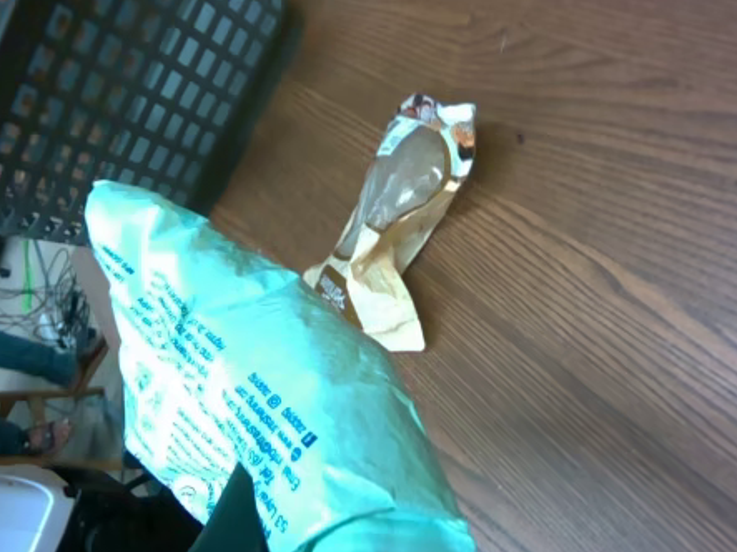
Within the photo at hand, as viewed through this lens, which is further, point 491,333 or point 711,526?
point 491,333

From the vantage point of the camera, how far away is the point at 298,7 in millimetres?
630

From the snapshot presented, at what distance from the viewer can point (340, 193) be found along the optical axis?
1.685ft

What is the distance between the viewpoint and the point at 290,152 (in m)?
0.573

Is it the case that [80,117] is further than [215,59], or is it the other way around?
[215,59]

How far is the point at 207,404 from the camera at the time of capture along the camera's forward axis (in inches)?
3.51

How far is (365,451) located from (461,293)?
1.134 ft

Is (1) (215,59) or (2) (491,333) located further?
(1) (215,59)

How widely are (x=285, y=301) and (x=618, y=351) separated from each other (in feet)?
0.986

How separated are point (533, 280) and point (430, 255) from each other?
87mm

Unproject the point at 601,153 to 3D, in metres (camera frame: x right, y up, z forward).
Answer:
(0.158, 0.083, 0.378)

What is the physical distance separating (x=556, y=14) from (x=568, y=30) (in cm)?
2.1

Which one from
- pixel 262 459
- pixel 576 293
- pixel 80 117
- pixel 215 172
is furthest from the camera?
pixel 215 172

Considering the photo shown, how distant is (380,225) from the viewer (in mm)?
397

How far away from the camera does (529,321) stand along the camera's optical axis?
37.8cm

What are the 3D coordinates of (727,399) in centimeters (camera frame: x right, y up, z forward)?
(19.4, -6.7, 30.5)

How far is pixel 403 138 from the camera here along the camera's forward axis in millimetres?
425

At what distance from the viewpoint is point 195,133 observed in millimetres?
568

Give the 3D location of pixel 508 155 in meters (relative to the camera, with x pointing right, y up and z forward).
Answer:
(0.106, 0.092, 0.419)

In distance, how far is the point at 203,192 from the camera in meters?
0.612

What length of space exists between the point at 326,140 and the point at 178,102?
0.156 m

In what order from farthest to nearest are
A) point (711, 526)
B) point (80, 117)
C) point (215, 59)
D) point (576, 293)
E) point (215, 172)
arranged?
point (215, 172) → point (215, 59) → point (80, 117) → point (576, 293) → point (711, 526)

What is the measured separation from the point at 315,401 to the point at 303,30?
0.615m
